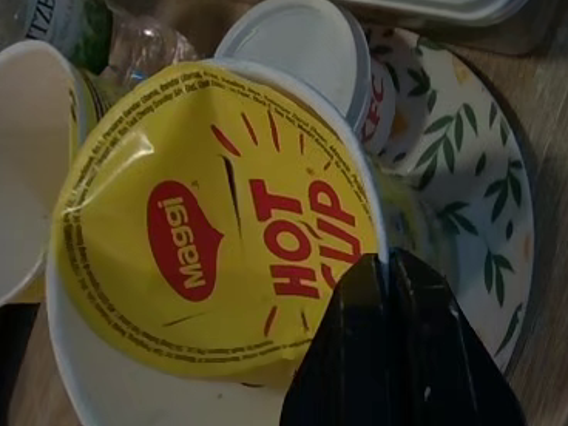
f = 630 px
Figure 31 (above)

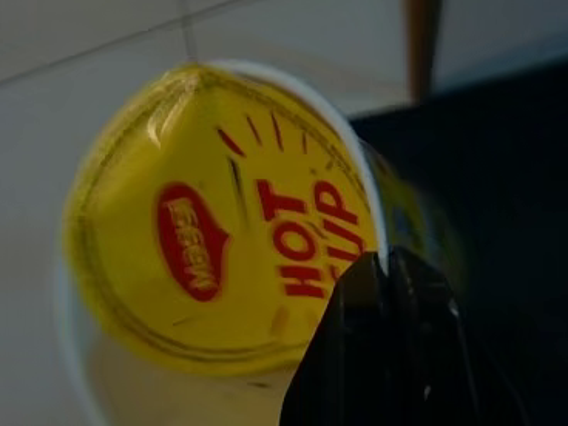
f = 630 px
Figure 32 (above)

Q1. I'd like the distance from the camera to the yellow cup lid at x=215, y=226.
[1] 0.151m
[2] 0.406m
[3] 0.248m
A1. [1] 0.151m

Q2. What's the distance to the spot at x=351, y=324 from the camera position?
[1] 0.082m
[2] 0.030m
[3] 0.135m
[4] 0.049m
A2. [1] 0.082m

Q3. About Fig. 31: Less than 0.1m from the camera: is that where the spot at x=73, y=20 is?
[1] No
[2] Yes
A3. [1] No

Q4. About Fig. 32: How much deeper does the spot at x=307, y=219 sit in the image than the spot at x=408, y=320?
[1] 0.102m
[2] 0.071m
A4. [2] 0.071m

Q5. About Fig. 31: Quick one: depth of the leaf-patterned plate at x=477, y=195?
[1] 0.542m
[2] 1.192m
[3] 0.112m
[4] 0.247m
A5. [4] 0.247m

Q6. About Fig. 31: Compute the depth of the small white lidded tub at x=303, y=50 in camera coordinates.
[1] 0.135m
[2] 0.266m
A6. [2] 0.266m

